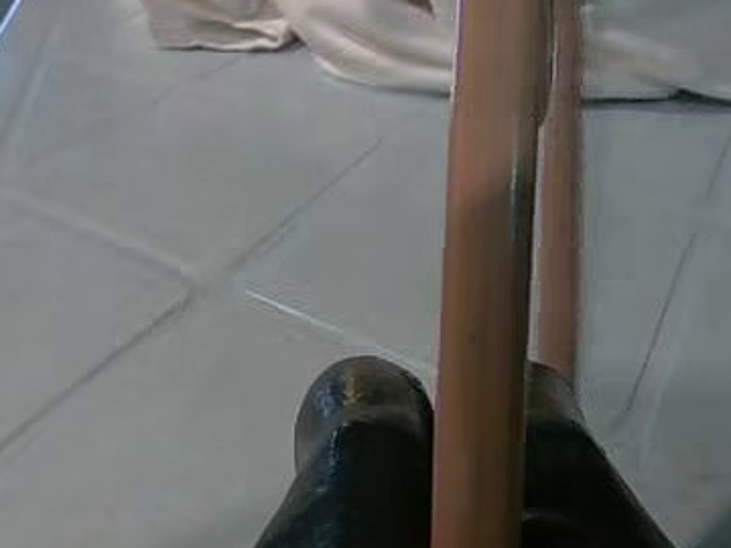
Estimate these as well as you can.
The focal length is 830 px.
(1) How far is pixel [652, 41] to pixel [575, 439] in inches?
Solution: 11.3 inches
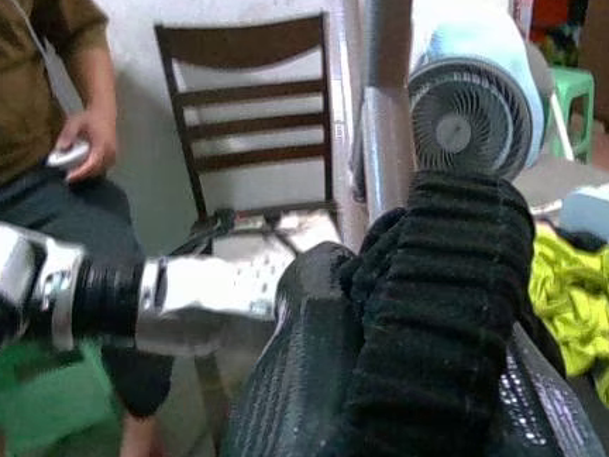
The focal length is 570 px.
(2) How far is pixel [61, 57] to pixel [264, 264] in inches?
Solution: 36.3 inches
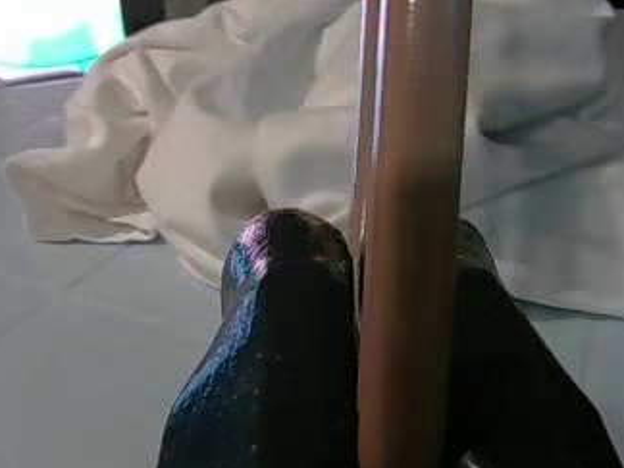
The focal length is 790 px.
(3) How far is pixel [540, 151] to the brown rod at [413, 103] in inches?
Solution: 11.5 inches
